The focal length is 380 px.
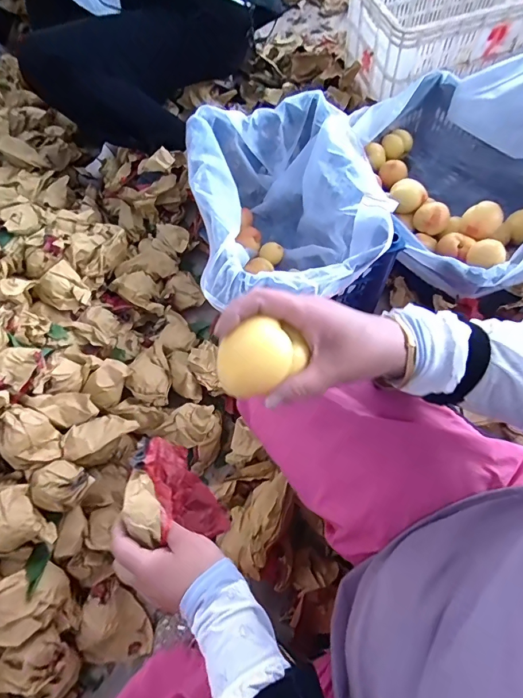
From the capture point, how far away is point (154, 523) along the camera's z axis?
1.240 ft

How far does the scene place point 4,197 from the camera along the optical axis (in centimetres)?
91.0

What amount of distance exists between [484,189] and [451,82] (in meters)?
0.26

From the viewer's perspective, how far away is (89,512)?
2.208ft

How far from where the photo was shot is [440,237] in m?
0.83

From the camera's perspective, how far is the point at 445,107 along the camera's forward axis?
3.074 ft

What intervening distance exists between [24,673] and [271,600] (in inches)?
14.41

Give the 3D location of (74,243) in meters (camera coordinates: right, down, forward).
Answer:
(-0.401, -0.226, 0.813)

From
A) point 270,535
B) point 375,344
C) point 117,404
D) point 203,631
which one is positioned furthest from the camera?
point 117,404

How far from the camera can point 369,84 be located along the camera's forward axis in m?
1.04

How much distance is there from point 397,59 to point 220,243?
2.221 ft

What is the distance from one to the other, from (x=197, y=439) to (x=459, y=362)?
20.56 inches

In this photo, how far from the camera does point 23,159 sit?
95.0 centimetres

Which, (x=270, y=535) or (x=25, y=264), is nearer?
(x=270, y=535)

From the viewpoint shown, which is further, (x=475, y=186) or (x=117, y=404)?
(x=475, y=186)

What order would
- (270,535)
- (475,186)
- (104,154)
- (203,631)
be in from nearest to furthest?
(203,631), (270,535), (475,186), (104,154)

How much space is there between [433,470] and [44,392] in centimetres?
60.3

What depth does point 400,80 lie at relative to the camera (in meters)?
0.93

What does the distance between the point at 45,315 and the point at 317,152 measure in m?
0.65

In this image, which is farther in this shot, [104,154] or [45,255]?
[104,154]

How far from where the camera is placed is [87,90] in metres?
0.84

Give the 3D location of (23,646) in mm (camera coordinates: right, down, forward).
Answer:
(-328, 410, 541)

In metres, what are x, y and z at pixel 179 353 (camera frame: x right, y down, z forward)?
(-0.167, 0.008, 0.777)
